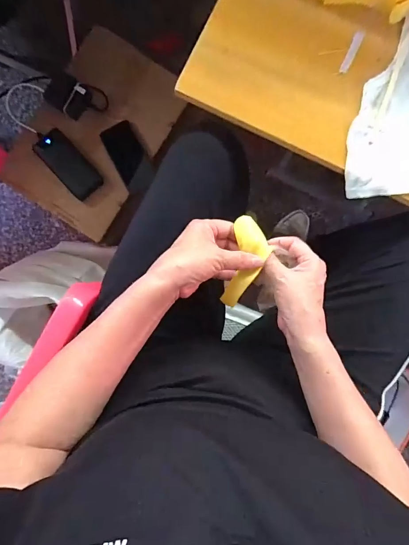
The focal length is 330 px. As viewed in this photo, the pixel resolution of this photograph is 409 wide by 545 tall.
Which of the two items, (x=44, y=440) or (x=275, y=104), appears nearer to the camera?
(x=44, y=440)

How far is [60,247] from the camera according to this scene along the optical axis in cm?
75.6

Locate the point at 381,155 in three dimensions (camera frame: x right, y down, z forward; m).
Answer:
(0.219, -0.144, 0.403)

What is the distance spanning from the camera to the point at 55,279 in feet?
2.279

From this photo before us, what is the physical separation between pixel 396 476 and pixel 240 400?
0.569 ft

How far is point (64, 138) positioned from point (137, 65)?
226 millimetres

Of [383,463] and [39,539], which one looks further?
[383,463]

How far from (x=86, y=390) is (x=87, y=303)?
0.137 meters

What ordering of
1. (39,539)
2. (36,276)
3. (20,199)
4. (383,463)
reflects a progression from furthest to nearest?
(20,199)
(36,276)
(383,463)
(39,539)

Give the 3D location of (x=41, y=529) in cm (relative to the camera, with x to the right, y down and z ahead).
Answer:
(-9.3, 14.8, 18.7)

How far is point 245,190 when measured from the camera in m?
0.871

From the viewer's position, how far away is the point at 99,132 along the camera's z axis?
733mm

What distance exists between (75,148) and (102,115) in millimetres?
97

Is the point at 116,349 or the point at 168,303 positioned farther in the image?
the point at 168,303

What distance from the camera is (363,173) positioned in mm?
403

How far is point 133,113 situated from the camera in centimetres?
73.6

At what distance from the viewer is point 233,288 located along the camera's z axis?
39.3 centimetres

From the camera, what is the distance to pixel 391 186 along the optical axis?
40.3 centimetres

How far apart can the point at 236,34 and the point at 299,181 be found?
0.465 metres

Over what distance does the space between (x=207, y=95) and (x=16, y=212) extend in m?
0.735

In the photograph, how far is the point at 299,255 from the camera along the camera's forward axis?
0.386 meters

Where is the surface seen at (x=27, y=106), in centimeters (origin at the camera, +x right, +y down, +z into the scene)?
(-50.8, -47.6, 93.6)

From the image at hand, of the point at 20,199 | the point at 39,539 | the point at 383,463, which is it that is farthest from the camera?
the point at 20,199
